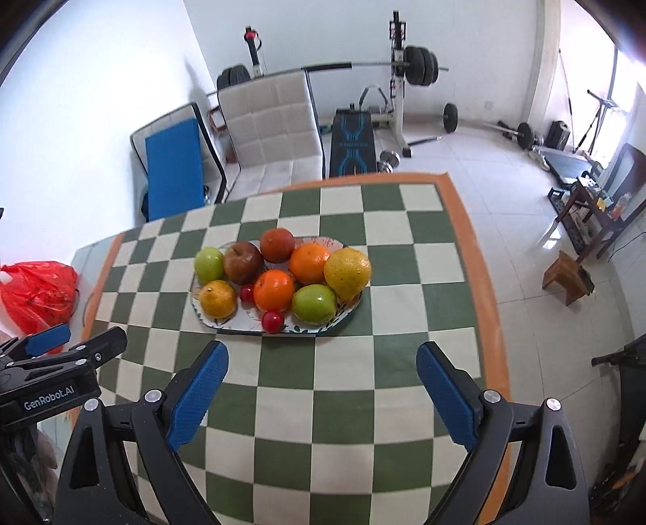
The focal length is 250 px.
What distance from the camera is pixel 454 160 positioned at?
61.18 inches

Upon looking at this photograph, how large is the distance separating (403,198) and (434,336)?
0.266 metres

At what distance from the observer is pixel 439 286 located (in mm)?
349

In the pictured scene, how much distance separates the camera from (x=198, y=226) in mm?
491

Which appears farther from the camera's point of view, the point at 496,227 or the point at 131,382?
the point at 496,227

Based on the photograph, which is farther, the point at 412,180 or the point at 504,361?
the point at 412,180

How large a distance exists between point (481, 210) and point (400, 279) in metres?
1.345

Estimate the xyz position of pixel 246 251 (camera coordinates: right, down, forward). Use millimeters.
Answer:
(-109, -34, 355)

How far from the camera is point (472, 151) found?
160.1 centimetres

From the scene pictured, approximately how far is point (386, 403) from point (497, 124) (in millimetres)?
2838

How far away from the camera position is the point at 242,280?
1.172ft

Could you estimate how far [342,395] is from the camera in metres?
0.296

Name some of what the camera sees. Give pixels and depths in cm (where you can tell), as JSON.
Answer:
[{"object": "dark red apple", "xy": [243, 263], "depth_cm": 34.7}, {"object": "padded chair", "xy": [271, 125], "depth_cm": 91.7}, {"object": "oval patterned plate", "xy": [246, 326], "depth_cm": 34.2}, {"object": "red plastic bag", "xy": [38, 297]}]

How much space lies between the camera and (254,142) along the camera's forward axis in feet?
3.205

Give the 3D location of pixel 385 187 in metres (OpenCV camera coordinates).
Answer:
(0.129, -0.174, 0.465)

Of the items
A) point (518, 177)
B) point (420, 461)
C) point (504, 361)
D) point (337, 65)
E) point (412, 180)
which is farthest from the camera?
point (518, 177)

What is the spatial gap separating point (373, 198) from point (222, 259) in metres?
0.296

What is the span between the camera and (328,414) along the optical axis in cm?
28.6
